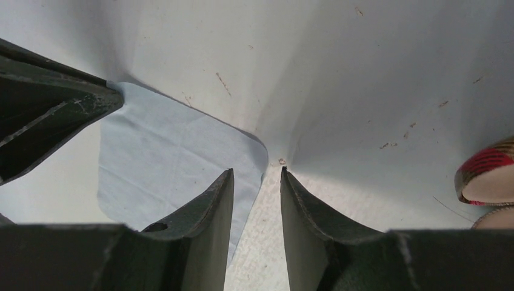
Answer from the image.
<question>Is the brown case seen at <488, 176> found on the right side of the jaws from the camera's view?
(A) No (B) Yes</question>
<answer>(B)</answer>
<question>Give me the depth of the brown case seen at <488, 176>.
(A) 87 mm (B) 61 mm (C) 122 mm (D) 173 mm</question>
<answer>(A)</answer>
